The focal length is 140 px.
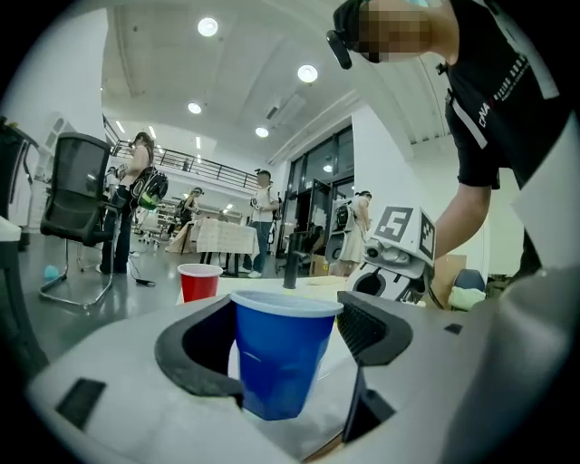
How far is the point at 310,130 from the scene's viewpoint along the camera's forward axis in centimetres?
430.0

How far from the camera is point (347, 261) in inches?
74.70

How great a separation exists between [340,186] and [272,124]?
11.893ft

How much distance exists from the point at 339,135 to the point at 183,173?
5.981 m

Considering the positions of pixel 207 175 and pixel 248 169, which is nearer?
pixel 207 175

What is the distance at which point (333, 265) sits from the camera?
207.7 cm

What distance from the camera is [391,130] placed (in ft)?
4.885

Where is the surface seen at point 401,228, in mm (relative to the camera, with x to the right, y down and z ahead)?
(148, -1, 151)

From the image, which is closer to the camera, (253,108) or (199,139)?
(253,108)

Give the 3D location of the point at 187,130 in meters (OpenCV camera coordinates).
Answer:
(-4.149, -4.044, 4.112)

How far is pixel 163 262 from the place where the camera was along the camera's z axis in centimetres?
167.6

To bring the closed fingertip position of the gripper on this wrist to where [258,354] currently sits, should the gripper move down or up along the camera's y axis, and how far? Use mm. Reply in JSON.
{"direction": "down", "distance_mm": 29}

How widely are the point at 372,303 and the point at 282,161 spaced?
697.2 cm

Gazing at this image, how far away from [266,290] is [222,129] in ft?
21.812

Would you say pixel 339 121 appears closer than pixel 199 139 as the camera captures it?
Yes

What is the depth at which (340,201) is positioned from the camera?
11.757 feet

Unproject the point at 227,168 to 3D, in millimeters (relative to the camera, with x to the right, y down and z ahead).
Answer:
(-2718, -2720, 5477)

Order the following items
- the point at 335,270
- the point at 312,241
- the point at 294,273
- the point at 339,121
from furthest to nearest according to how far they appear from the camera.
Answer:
the point at 339,121, the point at 312,241, the point at 335,270, the point at 294,273

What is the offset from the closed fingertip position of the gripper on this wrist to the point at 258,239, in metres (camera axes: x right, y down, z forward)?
(-0.417, 0.089, 1.744)

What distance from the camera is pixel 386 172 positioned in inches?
91.60

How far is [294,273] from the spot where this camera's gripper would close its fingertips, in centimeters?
31.9

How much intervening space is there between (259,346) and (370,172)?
3414 millimetres

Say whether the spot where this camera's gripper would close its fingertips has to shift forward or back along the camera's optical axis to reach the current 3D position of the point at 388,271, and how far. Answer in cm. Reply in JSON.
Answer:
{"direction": "forward", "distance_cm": 5.2}

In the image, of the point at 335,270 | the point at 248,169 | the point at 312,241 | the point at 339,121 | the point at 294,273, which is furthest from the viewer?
the point at 248,169

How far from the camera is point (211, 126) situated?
4.374m

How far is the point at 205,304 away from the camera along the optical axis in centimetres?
7.6

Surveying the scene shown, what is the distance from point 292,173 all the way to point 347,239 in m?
4.932
